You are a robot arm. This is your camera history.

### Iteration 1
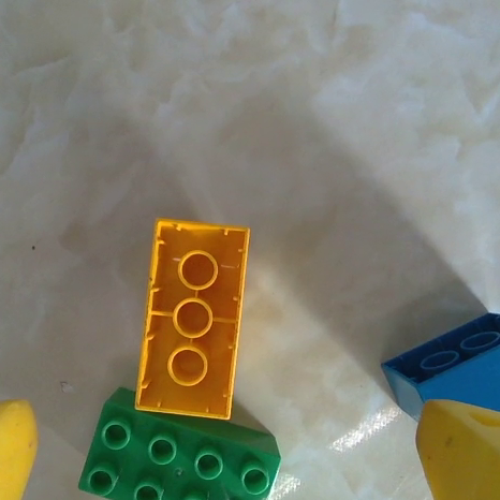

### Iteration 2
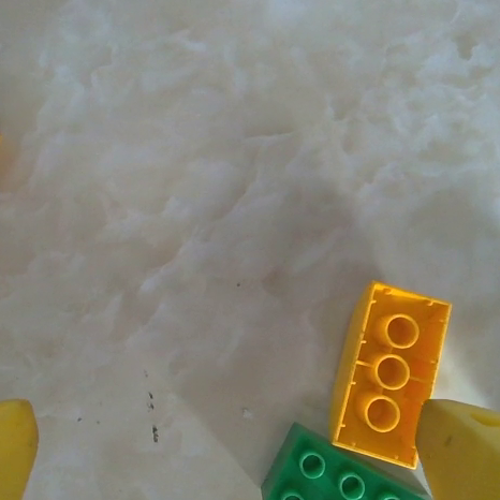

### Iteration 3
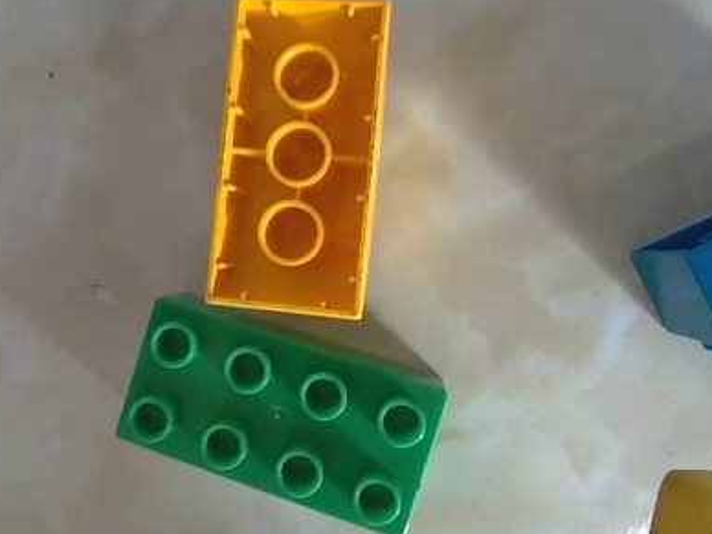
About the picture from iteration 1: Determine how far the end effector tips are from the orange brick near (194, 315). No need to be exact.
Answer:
The orange brick near (194, 315) is 2 inches away.
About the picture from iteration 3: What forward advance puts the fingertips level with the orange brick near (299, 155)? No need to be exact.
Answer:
3 inches more.
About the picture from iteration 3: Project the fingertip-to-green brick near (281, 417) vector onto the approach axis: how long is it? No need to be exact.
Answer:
2 inches from the fingertips.
